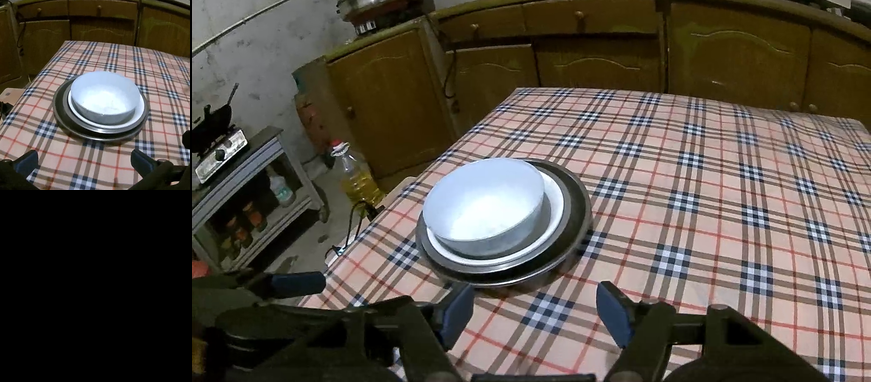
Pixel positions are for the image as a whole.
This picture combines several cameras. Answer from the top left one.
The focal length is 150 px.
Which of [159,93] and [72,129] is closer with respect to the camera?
[72,129]

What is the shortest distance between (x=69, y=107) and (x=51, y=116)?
0.213 feet

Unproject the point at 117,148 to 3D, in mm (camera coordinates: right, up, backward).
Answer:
(44, -102, -280)

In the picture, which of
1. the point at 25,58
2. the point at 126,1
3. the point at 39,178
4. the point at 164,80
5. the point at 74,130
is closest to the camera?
the point at 39,178

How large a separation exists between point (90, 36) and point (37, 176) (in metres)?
0.828

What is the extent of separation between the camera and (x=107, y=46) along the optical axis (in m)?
0.690

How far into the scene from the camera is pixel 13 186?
59 millimetres

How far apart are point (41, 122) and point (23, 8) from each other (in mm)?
887

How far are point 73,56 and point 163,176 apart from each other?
551 mm

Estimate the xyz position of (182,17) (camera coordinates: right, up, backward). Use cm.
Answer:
(48.6, 44.6, -67.2)

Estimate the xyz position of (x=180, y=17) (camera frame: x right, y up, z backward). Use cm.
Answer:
(47.5, 44.8, -67.3)

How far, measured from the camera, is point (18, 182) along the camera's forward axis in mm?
63

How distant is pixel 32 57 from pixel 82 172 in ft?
3.299

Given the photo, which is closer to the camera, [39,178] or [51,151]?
[39,178]

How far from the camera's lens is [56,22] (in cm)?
84.9

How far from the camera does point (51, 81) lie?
1.411ft

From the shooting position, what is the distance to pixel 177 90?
44.9 cm

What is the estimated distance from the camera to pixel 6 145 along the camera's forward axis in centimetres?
25.5

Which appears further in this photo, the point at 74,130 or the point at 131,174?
the point at 74,130

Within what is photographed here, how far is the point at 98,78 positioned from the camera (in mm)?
336

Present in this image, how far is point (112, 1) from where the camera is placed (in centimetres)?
70.5

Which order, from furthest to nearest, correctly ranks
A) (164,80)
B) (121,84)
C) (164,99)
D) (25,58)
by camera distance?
(25,58) → (164,80) → (164,99) → (121,84)

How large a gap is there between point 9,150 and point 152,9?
2.871 feet
